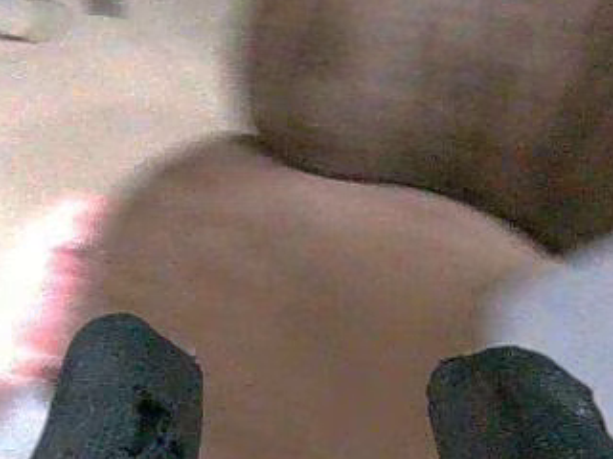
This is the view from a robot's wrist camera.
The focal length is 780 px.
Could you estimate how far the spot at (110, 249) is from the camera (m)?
0.713
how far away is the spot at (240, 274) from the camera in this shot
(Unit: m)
0.680
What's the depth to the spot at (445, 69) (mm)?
794
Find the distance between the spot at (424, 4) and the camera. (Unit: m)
0.769
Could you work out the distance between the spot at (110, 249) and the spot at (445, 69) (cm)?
37.2
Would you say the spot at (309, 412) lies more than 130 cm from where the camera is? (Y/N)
N
